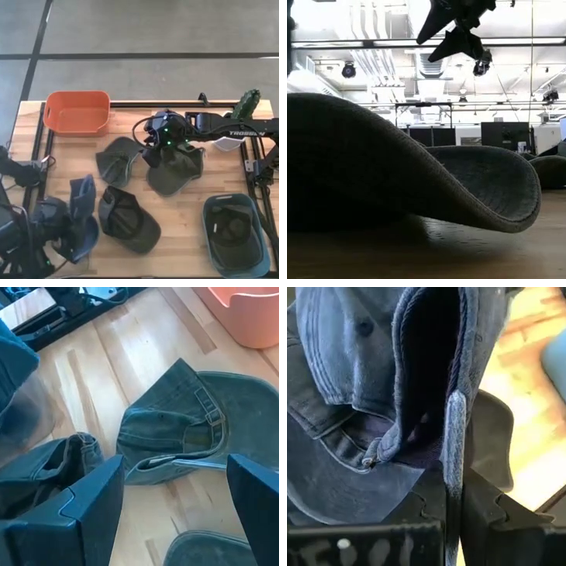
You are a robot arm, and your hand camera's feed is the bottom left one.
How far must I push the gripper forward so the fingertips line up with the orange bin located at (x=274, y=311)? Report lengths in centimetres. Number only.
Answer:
22.3
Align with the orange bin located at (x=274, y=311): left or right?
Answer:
right
